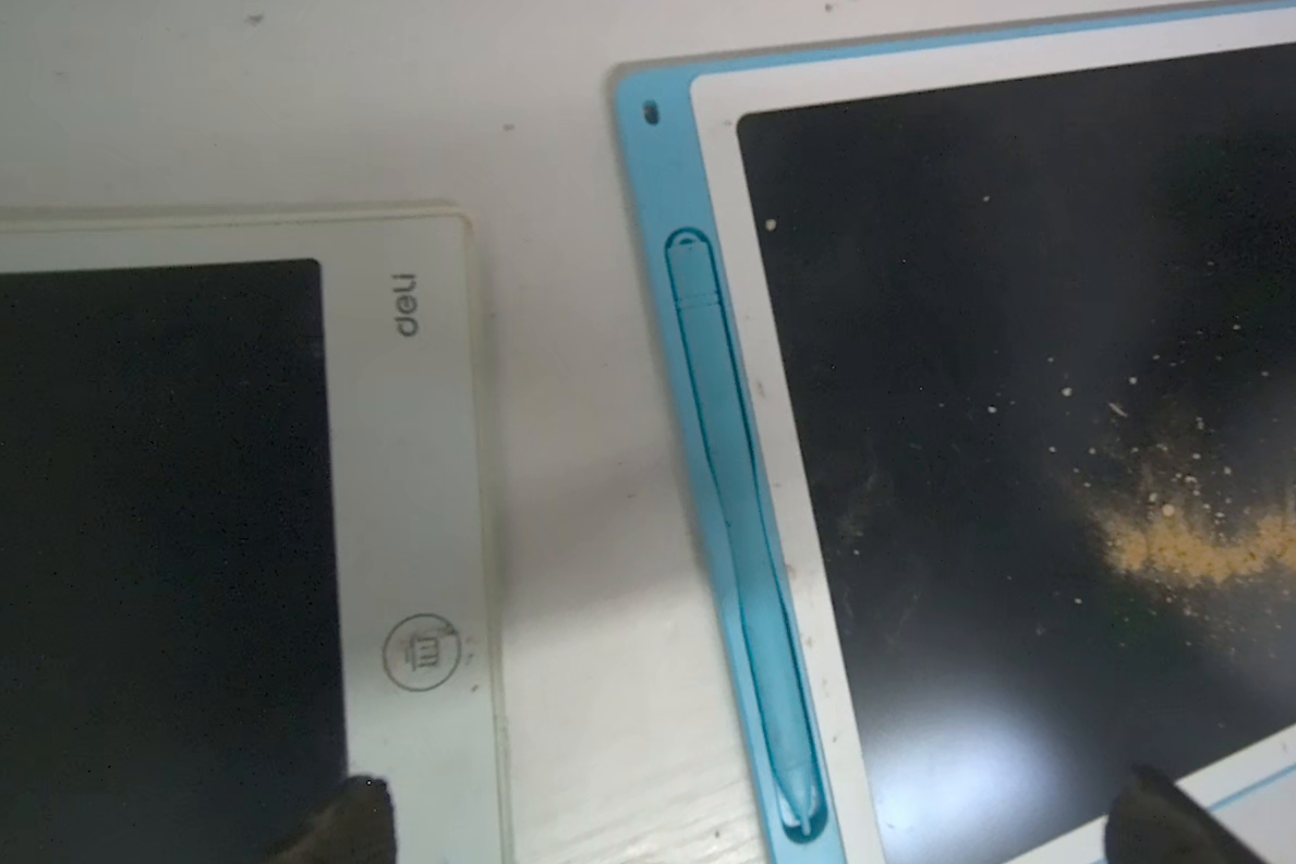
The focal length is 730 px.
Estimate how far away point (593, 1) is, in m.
0.153
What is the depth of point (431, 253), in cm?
14.3
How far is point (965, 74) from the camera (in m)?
0.177
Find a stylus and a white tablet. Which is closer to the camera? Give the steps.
Stylus: at (691, 258), depth ≈ 15.7 cm
White tablet: at (1149, 413), depth ≈ 18.9 cm
Compare the depths: 15.7 < 18.9
Closer: stylus
